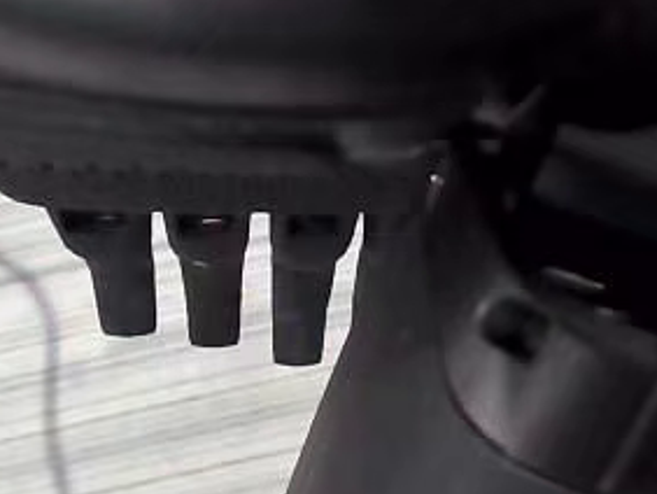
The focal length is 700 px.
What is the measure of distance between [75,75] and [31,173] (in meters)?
0.025

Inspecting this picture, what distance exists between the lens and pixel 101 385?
630 mm

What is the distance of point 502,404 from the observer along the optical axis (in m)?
0.065

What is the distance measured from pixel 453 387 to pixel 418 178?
0.022m

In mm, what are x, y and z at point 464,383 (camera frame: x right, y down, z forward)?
(13, 14, 69)

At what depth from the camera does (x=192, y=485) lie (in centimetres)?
59.1

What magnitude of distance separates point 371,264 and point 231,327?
0.069 meters

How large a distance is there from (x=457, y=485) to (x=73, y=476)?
61.3cm

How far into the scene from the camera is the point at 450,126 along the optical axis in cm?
6.6

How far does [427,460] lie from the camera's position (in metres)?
0.073

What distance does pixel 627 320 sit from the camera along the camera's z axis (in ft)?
0.209

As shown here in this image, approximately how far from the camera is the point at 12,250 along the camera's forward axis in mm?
687

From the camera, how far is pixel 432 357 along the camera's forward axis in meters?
0.074

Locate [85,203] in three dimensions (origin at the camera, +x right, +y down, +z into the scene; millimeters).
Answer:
(-30, -5, 85)

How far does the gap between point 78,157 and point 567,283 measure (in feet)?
0.160

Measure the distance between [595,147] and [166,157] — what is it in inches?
1.54

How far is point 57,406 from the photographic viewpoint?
62.6cm

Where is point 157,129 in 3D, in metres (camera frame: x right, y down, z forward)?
(-0.015, -0.010, 0.063)
